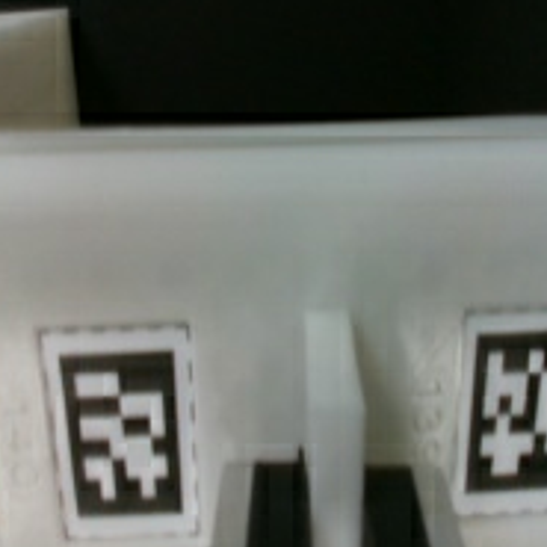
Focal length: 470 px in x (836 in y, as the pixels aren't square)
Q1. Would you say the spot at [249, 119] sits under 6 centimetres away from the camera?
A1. no

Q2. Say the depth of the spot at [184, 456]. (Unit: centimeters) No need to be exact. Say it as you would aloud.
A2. eleven centimetres

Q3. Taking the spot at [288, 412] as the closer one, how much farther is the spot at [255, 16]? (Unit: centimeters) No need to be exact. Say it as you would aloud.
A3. two centimetres

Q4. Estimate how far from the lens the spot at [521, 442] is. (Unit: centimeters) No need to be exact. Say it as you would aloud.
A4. eleven centimetres

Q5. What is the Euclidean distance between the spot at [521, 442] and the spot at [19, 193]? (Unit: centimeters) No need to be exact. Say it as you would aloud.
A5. twelve centimetres

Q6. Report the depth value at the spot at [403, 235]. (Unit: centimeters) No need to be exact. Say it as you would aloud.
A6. ten centimetres

